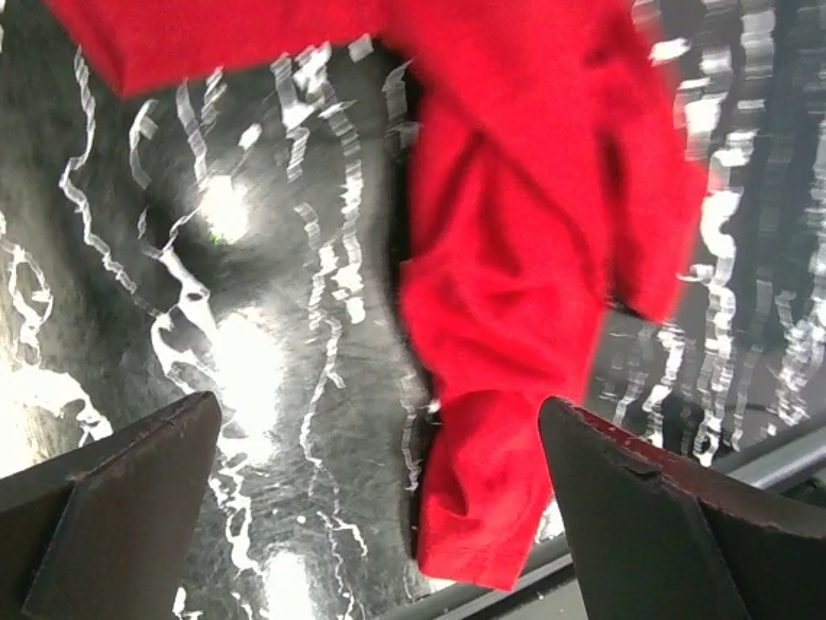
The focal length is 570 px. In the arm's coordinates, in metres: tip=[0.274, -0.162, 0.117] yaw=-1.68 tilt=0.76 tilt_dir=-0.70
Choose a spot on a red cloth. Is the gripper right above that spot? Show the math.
Red cloth: at (555, 190)
Going straight down, the gripper lands at: (263, 325)
Offset right in the image ≈ 0.119 m
Offset up in the image ≈ 0.057 m
Image right, in the arm's axes = (cos(yaw), sin(yaw)) = (cos(-1.68), sin(-1.68)) = (-0.109, -0.994)
Image up, in the arm's axes = (-sin(yaw), cos(yaw)) = (0.994, -0.109)
Move = offset right × image right + offset up × image up = 0.119 × (-0.109, -0.994) + 0.057 × (0.994, -0.109) = (0.044, -0.124) m
New position = tip + move = (0.274, -0.162) + (0.044, -0.124) = (0.318, -0.286) m
Length of the move = √(0.044² + (-0.124)²) = 0.132 m
Lined up (within 0.02 m)? 0.132 ≥ 0.02, so no
